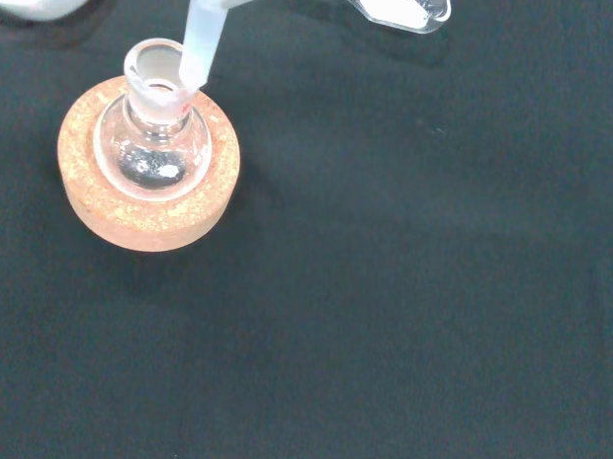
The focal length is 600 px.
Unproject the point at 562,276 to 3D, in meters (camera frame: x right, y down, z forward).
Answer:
(0.145, 0.027, 0.346)

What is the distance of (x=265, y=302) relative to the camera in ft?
0.96

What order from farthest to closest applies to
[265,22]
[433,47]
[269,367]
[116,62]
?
[433,47]
[265,22]
[116,62]
[269,367]

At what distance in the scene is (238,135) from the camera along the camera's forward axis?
0.32m

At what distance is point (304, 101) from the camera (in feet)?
1.10

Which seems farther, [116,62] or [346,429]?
[116,62]

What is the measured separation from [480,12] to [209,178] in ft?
0.76

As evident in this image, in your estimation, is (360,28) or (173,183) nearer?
(173,183)

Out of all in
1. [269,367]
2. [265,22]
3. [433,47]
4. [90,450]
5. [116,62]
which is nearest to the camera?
[90,450]

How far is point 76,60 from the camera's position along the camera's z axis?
30.5cm

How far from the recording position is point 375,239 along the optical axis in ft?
1.05

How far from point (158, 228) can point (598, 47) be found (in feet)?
1.07

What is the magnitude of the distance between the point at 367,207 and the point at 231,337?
101 mm

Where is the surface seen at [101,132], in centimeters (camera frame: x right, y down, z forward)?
(-8.6, -4.1, 25.7)

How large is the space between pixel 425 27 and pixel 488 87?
5.4cm

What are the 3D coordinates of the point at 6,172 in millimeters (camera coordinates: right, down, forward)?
(-136, -26, 278)

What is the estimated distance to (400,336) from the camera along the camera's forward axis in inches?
12.06

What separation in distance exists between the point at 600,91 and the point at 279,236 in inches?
9.73

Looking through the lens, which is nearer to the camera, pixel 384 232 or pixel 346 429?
pixel 346 429

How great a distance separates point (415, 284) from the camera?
1.043ft

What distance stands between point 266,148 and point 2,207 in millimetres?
128

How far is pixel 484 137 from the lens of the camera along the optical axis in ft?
1.19

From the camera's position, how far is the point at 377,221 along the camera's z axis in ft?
1.06
